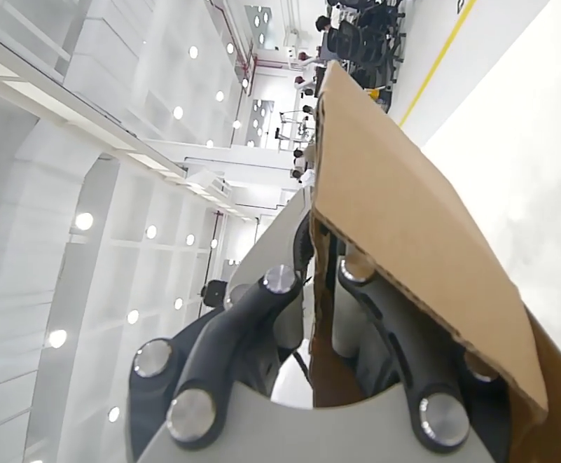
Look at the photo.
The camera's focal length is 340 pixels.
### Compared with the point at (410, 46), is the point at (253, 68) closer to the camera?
no

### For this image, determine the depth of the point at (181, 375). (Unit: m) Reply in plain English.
The point at (181, 375) sits 0.08 m from the camera.

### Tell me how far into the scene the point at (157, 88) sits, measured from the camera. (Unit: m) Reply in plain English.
The camera is separated from the point at (157, 88) by 5.52 m.

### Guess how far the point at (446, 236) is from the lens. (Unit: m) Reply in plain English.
The distance from the camera to the point at (446, 236) is 0.08 m.

